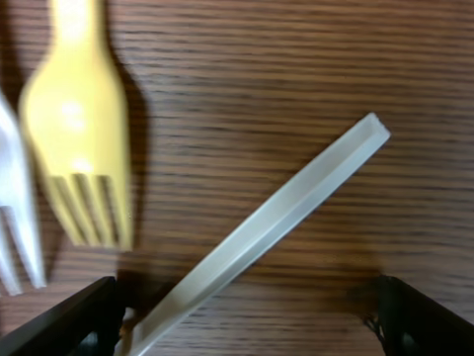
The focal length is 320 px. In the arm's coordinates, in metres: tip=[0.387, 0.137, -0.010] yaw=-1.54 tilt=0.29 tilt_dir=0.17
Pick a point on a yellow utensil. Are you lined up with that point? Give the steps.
Yellow utensil: at (72, 103)
Where the gripper would land: (249, 286)
Gap right in the picture ≈ -0.043 m
Gap up in the picture ≈ 0.054 m
Picture right, in the arm's axes = (cos(yaw), sin(yaw)) = (cos(-1.54), sin(-1.54)) = (0.031, -1.000)
Picture up, in the arm's axes = (-sin(yaw), cos(yaw)) = (1.000, 0.031)
Move = gap right · picture right + gap up · picture up = -0.043 · (0.031, -1.000) + 0.054 · (1.000, 0.031) = (0.053, 0.045) m
New position = tip + move = (0.387, 0.137) + (0.053, 0.045) = (0.440, 0.182) m
Distance to move = √(0.053² + 0.045²) = 0.070 m
Lined up (within 0.02 m)? 0.070 ≥ 0.02, so no
